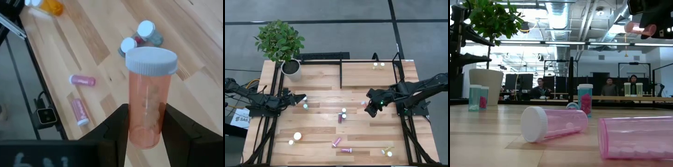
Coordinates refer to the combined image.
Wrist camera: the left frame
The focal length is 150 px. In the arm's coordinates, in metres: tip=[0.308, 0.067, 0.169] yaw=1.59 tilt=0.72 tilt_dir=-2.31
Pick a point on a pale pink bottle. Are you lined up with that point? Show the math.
Pale pink bottle: pixel (148, 100)
Going straight down, the gripper lands at: (189, 105)
Gap right in the picture: about 0.015 m, after correcting for the viewing angle (in raw pixels, the point is left of the landing spot)
Gap up in the picture: about 0.007 m
Picture right, in the arm's axes = (cos(yaw), sin(yaw)) = (cos(1.59), sin(1.59)) = (-0.019, 1.000)
Picture up, in the arm's axes = (-sin(yaw), cos(yaw)) = (-1.000, -0.019)
Move = gap right * picture right + gap up * picture up = 0.015 * (-0.019, 1.000) + 0.007 * (-1.000, -0.019) = (-0.007, 0.015) m
Target = tip + move = (0.308, 0.067) + (-0.007, 0.015) = (0.301, 0.082) m
Length of the move = sqrt((-0.007)^2 + 0.015^2) = 0.017 m
Lined up (within 0.02 m)? 0.017 < 0.02, so yes
